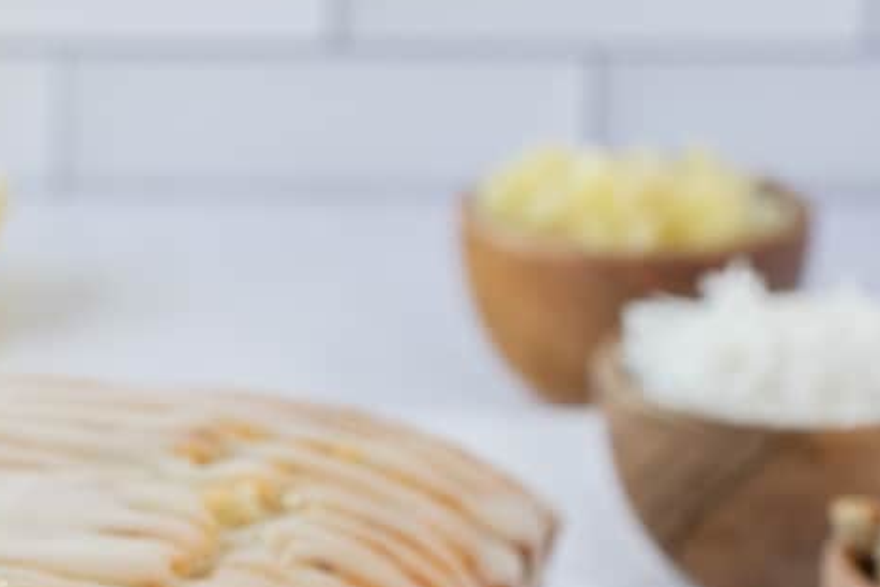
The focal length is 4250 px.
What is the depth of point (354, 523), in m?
0.853
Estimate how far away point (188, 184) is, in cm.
129.6
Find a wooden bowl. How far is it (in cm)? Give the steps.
Location: (597, 288)
Endpoints: (481, 313), (807, 247)
Apparent span = √((807 - 481)² + (313 - 247)²) = 333 px
True span ≈ 8.6 cm
Distance from the camera = focal length × true span / apparent span = 4250 × 8.6 / 333 = 109.8 cm
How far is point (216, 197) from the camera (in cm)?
129.7
